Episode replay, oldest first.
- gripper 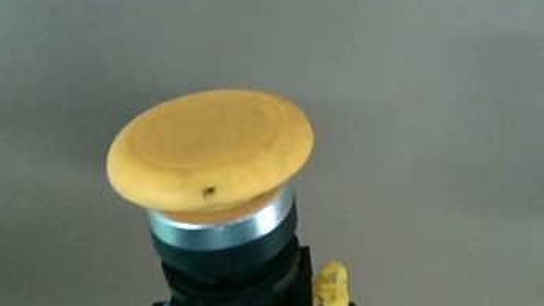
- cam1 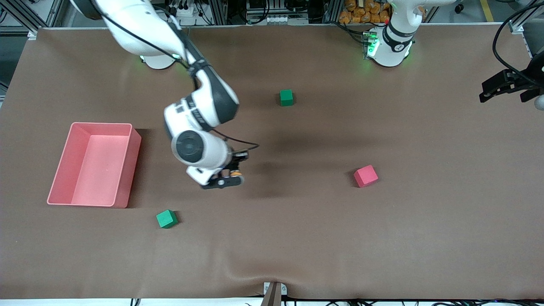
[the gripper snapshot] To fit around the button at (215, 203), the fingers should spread 0.039 meters.
